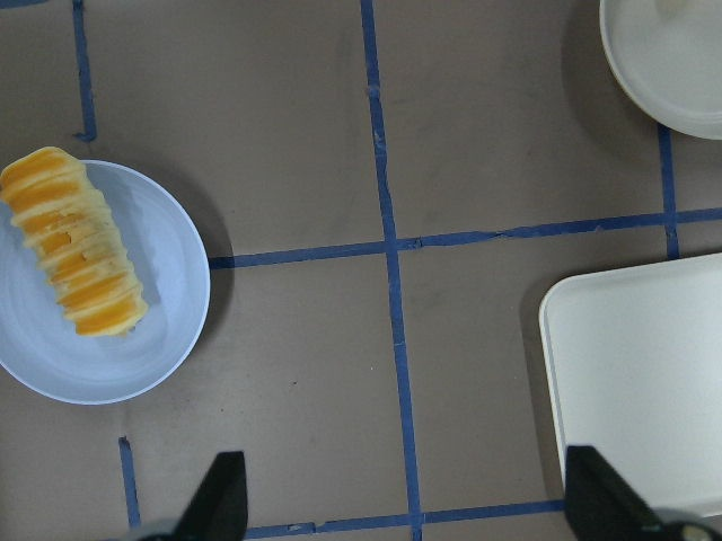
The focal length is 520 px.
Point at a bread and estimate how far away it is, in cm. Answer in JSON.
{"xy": [63, 216], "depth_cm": 39.2}
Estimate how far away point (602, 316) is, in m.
0.442
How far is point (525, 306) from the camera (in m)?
0.444
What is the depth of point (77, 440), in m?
0.454
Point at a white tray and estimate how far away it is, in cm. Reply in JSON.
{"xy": [633, 335], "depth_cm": 44.2}
